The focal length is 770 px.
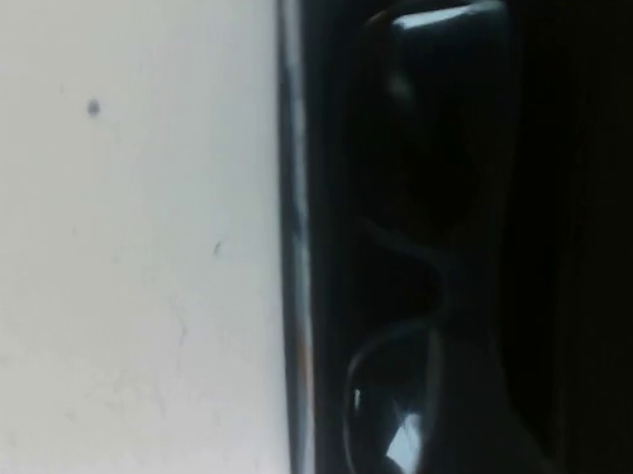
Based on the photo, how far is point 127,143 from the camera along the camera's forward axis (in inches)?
7.33

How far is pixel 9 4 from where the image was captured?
178 millimetres

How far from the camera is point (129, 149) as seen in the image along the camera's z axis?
18.7 cm

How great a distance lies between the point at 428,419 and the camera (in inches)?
7.04

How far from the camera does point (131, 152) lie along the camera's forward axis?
0.19m

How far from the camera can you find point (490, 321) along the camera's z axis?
173mm

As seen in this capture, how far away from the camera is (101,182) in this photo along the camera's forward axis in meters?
0.19
